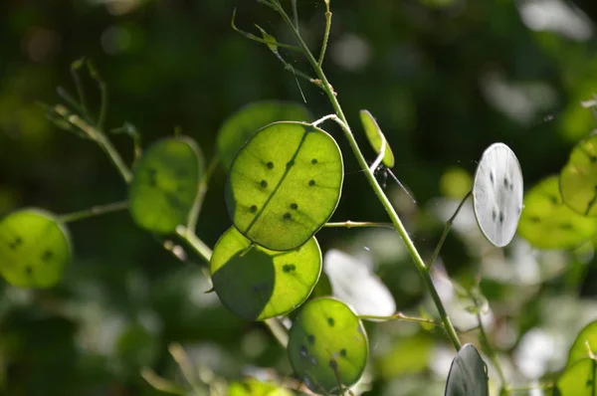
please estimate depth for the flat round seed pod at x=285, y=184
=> ~374 millimetres
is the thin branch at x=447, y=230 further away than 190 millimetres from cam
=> yes
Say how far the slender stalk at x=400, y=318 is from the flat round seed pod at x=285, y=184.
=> ~68 millimetres
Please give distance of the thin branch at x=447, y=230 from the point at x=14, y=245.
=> ~195 millimetres
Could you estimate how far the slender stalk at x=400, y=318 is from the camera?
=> ~407 millimetres
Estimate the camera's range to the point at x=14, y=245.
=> ~498 millimetres
